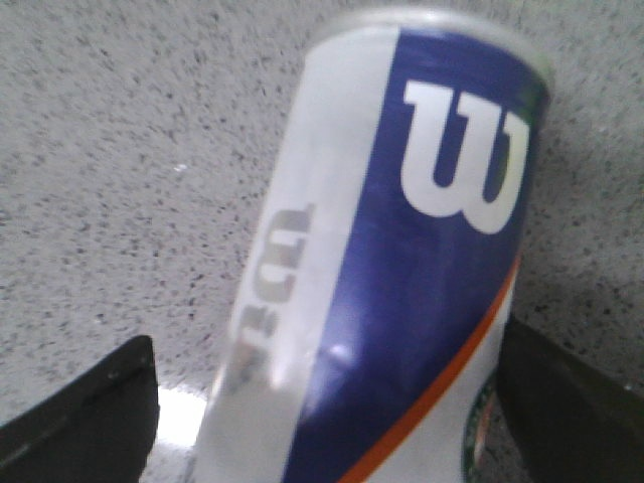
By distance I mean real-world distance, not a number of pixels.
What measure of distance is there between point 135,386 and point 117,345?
3.79 inches

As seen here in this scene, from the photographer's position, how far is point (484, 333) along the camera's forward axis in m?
0.108

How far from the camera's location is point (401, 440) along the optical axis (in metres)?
0.100

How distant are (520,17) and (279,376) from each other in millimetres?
169

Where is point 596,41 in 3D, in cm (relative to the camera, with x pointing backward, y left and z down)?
(-18.9, -10.5, -7.1)

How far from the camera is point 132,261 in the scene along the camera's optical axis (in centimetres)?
19.3

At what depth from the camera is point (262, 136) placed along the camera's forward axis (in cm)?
19.7

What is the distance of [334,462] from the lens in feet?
0.320

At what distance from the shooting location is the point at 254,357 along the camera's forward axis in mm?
107

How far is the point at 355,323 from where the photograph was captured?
0.101 metres

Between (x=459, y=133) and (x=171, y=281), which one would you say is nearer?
(x=459, y=133)

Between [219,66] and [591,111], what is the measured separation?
0.145 m

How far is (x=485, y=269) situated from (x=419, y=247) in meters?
0.017

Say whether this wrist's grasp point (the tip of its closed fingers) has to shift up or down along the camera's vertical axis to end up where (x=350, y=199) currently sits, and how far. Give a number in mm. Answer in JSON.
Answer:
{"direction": "up", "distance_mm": 38}

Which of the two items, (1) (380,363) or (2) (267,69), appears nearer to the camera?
(1) (380,363)

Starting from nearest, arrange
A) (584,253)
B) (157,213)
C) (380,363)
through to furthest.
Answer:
(380,363)
(584,253)
(157,213)

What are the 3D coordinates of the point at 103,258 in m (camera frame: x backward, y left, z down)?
(-0.195, 0.085, 0.011)

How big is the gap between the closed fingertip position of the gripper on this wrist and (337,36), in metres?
0.079

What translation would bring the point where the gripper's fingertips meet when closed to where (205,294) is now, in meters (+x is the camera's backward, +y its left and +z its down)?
(-0.070, 0.046, -0.008)

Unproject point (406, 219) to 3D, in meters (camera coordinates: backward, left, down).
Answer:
(-0.105, -0.018, -0.002)

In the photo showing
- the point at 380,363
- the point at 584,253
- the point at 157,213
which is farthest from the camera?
the point at 157,213

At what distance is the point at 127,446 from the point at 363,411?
46 millimetres

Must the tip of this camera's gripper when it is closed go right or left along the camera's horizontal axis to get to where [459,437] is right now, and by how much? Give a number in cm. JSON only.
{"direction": "right", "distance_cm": 2.7}

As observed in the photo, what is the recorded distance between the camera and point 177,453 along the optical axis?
0.579ft

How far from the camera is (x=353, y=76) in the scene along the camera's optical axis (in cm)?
11.4

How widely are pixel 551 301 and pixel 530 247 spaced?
2.0 cm
